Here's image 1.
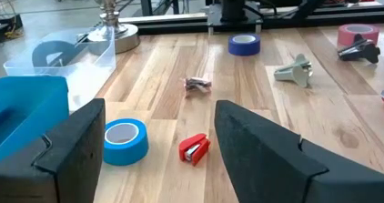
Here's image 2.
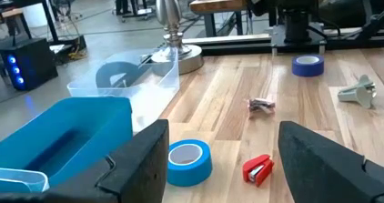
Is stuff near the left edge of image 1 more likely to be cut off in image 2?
no

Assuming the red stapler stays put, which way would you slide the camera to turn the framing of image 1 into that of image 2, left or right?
left

